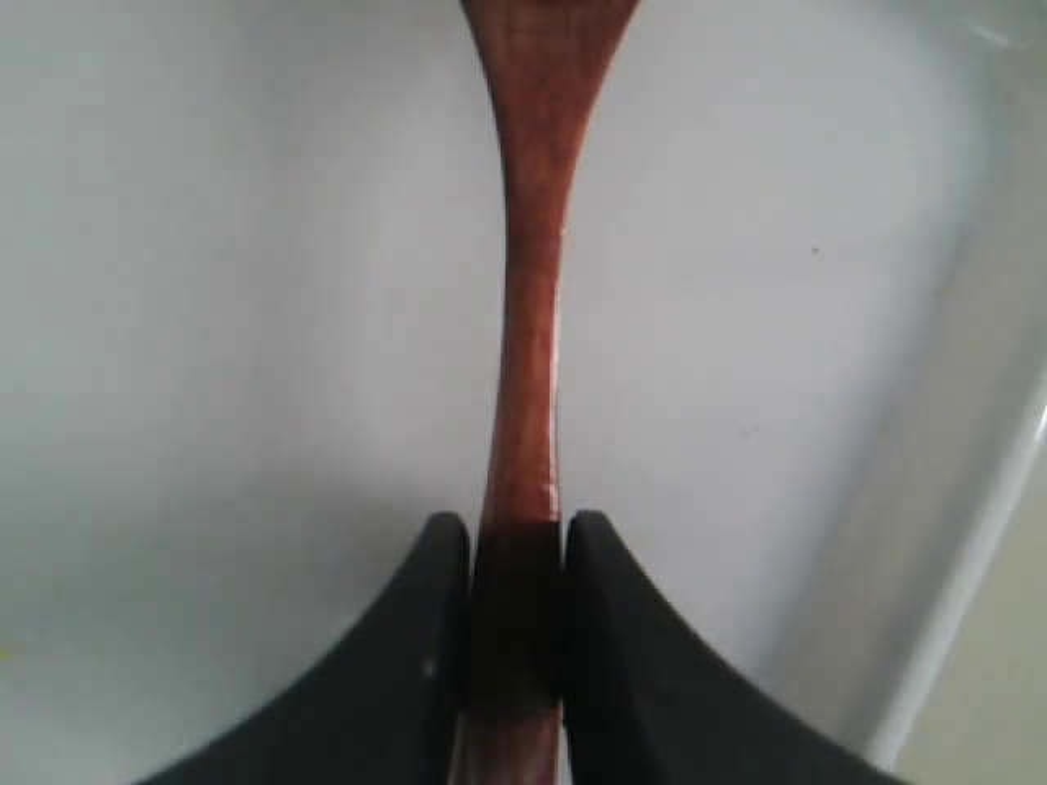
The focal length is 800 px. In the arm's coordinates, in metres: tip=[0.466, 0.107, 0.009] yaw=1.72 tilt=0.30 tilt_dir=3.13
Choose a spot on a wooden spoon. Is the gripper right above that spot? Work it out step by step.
Wooden spoon: pixel (547, 49)
Where the gripper would land: (516, 571)
Gap right in the image: about 0.002 m
Gap up in the image: about 0.073 m
Image right, in the arm's axes = (cos(yaw), sin(yaw)) = (cos(1.72), sin(1.72)) = (-0.149, 0.989)
Image up, in the arm's axes = (-sin(yaw), cos(yaw)) = (-0.989, -0.149)
Move = gap right * image right + gap up * image up = 0.002 * (-0.149, 0.989) + 0.073 * (-0.989, -0.149) = (-0.072, -0.009) m
Goal = tip + move = (0.466, 0.107) + (-0.072, -0.009) = (0.394, 0.098) m
Distance to move = sqrt((-0.072)^2 + (-0.009)^2) = 0.073 m
Lined up (within 0.02 m)? 0.073 >= 0.02, so no
